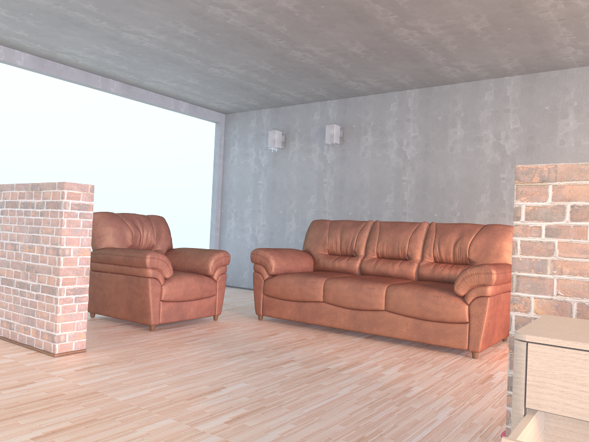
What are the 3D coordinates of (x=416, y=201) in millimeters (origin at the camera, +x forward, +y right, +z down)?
(5631, 1343, -219)

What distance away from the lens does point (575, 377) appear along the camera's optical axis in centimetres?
108

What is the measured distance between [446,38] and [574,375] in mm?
3691

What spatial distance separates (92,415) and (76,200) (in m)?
1.46

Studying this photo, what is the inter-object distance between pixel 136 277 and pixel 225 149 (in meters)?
3.69

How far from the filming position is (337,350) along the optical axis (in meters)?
3.59

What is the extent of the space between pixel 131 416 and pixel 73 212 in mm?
1470

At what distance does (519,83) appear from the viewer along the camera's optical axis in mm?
5054

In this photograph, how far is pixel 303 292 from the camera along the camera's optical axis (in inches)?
170

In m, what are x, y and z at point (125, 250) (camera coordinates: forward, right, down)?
(4.04, -1.34, 0.23)

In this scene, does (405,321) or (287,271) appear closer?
(405,321)

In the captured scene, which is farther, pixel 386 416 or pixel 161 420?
pixel 386 416

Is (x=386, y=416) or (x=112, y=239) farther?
(x=112, y=239)

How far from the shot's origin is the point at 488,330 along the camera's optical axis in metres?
3.56

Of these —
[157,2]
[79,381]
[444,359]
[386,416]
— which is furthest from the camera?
[157,2]

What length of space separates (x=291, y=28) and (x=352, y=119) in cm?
215

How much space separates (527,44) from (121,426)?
13.6ft

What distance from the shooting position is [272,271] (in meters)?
4.54

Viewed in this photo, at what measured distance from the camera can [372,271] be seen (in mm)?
4615

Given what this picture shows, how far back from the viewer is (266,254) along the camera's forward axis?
459 cm

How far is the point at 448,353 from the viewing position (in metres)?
3.66

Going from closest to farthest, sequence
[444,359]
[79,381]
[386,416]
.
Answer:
[386,416] < [79,381] < [444,359]

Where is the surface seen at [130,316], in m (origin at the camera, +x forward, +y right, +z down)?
(4.05, -1.30, 0.75)
